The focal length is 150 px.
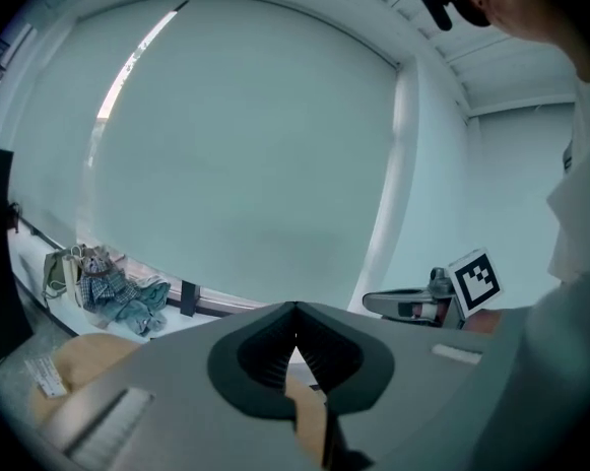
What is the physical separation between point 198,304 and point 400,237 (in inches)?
47.10

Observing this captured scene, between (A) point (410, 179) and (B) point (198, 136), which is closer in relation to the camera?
(B) point (198, 136)

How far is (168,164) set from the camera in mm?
544

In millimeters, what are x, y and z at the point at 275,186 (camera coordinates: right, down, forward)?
(-90, -230, 686)

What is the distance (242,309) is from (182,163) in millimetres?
879

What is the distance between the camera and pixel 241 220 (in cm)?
67.9

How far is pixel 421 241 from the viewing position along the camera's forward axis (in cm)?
76.0

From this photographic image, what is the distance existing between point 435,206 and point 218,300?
58.86 inches

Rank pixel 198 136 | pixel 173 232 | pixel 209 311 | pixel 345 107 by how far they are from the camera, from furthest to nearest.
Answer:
pixel 209 311 → pixel 345 107 → pixel 173 232 → pixel 198 136

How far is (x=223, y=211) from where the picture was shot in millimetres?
654

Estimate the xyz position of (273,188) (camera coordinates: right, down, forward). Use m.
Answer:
(-0.099, -0.220, 0.686)

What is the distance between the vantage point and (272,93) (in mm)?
584

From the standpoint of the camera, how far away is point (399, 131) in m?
0.77

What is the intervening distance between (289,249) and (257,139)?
21.63 inches

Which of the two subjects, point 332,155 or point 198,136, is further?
point 332,155

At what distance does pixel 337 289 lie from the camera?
84.0cm

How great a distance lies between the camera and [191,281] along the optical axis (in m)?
0.67

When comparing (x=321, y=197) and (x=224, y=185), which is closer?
(x=224, y=185)

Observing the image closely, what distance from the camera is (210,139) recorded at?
57.2cm

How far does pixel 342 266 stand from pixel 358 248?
141mm

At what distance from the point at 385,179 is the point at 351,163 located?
0.25 meters

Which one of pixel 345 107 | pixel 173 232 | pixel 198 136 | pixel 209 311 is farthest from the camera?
pixel 209 311

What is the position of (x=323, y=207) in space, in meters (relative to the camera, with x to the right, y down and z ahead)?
(0.144, -0.141, 0.757)
